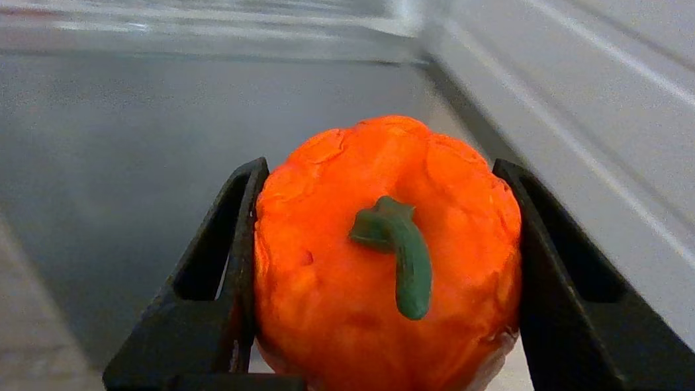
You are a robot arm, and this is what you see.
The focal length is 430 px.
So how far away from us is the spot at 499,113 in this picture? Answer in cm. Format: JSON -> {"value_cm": 30.2}
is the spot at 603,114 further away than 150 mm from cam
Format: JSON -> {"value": true}
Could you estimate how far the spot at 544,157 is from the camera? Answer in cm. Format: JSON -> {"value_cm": 27.8}
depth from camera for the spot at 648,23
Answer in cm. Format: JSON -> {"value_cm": 20.8}
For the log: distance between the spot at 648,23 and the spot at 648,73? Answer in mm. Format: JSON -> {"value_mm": 26}
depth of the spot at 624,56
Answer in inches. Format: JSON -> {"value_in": 8.7}
